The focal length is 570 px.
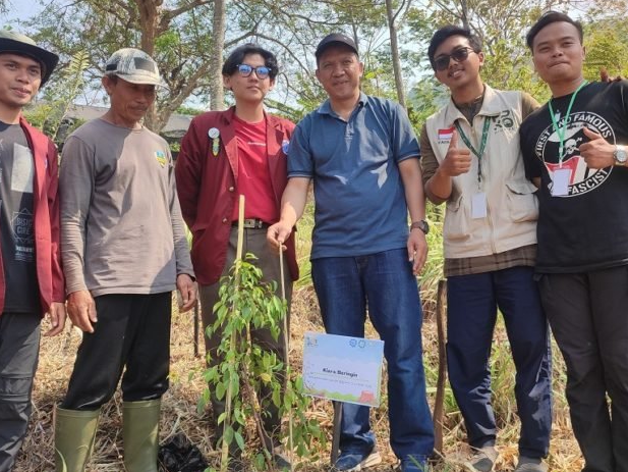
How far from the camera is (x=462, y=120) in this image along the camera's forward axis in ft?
9.50

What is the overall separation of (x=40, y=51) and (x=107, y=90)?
38cm

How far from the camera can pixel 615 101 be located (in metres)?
2.56

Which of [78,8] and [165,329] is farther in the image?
[78,8]

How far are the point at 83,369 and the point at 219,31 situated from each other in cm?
637

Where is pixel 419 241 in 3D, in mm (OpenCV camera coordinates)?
(516, 25, 2802)

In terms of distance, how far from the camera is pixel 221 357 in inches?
115

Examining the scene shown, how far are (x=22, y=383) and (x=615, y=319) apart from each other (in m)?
2.55

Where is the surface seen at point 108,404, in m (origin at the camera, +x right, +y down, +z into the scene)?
(-1.25, 1.02, 3.43)

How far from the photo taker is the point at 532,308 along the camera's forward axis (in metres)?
2.72

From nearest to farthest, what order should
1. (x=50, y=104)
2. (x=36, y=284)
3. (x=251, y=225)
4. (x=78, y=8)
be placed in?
(x=36, y=284), (x=251, y=225), (x=50, y=104), (x=78, y=8)

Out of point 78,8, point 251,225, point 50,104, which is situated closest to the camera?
point 251,225

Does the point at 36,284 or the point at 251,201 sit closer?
the point at 36,284

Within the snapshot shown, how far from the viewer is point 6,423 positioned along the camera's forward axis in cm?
238

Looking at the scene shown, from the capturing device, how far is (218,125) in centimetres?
317

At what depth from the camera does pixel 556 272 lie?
8.44ft

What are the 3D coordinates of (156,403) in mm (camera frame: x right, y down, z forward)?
(-807, 854, 2883)

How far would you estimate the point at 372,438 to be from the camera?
2946 mm

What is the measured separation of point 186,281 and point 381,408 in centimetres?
154

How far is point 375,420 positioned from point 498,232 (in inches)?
58.3

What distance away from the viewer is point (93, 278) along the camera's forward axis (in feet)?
8.65

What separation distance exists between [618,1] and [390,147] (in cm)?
1773
